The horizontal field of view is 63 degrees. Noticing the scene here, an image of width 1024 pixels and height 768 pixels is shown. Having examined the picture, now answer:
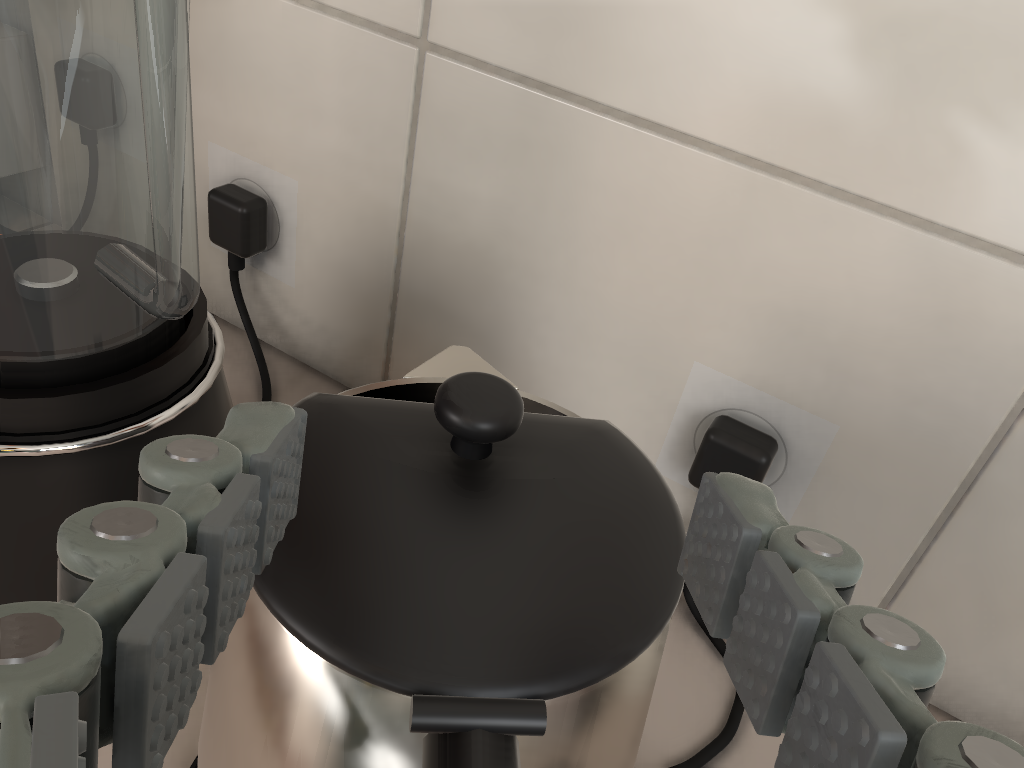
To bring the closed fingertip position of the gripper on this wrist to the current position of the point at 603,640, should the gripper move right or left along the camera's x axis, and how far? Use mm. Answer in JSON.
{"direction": "right", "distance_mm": 23}

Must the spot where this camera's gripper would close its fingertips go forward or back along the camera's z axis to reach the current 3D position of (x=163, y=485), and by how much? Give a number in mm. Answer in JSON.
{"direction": "back", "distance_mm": 26}

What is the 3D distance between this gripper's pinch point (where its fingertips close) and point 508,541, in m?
0.058

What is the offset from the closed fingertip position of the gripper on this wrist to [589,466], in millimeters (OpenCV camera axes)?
(24, -2, 86)

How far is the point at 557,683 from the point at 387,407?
0.096 meters

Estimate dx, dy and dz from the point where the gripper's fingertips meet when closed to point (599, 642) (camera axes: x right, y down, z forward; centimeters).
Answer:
(2.2, 3.3, 4.2)

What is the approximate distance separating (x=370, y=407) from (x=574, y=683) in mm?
99

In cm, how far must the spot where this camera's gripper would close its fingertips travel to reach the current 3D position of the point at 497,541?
5.7

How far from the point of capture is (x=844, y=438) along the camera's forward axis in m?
0.409

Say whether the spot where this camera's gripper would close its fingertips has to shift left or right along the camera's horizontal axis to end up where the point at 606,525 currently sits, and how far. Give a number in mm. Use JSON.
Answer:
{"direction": "right", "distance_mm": 27}

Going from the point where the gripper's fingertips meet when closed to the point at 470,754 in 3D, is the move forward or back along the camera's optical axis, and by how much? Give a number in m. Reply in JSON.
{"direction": "forward", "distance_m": 0.019}

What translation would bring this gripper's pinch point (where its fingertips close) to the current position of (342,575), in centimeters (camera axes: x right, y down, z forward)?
(-3.7, 1.8, 4.1)

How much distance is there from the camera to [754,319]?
0.406 metres

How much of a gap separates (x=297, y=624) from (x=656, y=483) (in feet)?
0.354

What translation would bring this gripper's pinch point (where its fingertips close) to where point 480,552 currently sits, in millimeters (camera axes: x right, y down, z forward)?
(-6, 15, 52)

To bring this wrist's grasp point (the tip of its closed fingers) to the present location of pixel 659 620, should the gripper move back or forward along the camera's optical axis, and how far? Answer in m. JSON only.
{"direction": "forward", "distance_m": 0.052}

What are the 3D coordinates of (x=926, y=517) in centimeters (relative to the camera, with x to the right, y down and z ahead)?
(20.3, 6.5, 40.6)

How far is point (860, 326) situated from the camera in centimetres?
38.1

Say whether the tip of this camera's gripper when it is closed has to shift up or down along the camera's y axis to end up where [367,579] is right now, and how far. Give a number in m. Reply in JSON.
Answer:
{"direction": "down", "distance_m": 0.019}

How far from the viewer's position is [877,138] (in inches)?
13.51
